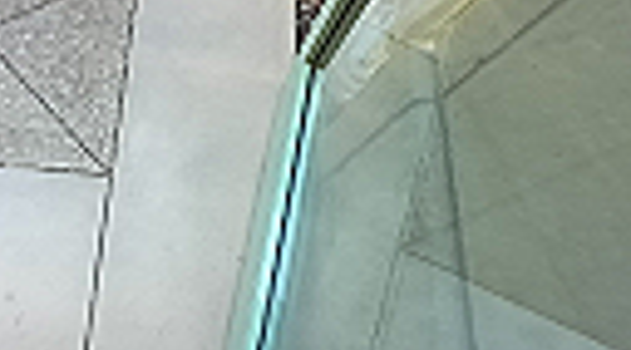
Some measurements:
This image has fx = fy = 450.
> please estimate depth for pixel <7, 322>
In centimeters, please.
Roughly 101.4 centimeters
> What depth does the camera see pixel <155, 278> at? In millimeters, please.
Roughly 1111 millimeters
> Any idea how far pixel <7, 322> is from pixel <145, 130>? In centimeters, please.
Roughly 54.9 centimeters
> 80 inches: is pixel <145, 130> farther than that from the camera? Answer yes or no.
No
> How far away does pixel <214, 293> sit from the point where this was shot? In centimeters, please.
Roughly 114.5 centimeters
